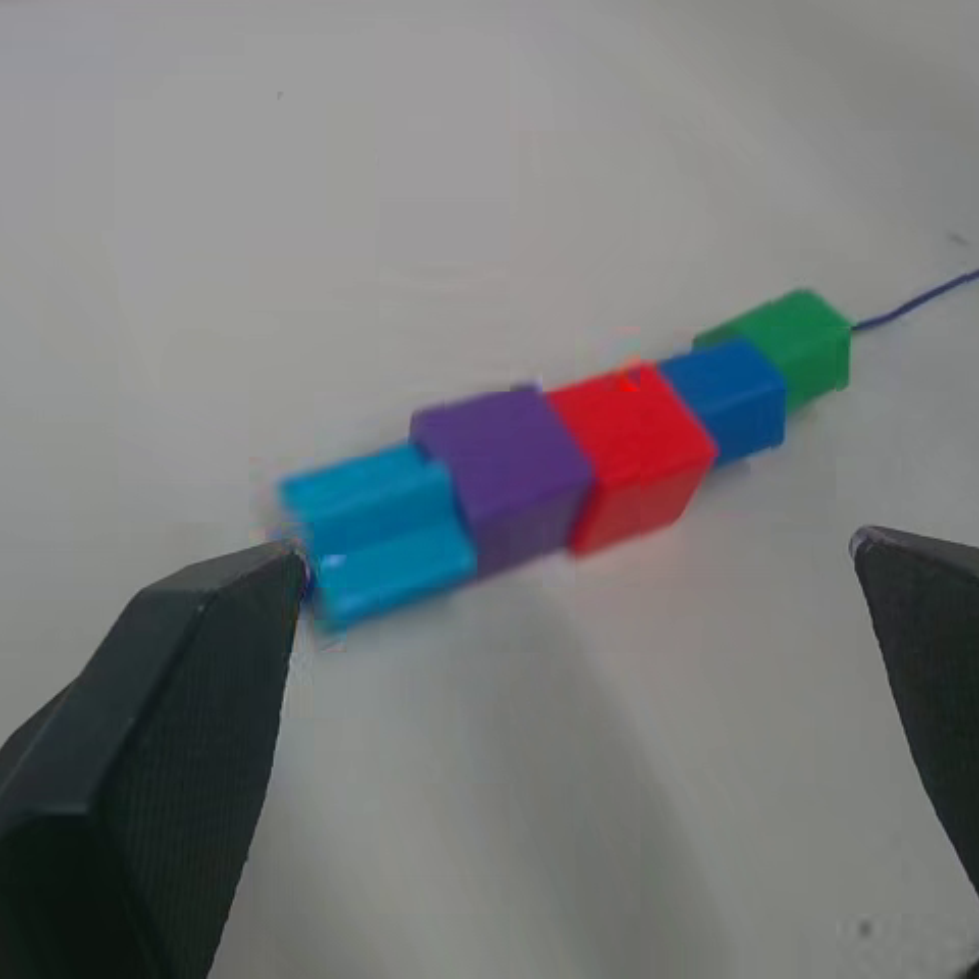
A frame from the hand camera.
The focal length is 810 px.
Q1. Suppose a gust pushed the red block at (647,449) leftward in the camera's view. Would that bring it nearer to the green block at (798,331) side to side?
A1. No

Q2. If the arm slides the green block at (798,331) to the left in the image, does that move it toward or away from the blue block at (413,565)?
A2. Toward

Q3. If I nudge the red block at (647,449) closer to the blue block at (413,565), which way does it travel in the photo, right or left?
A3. Left

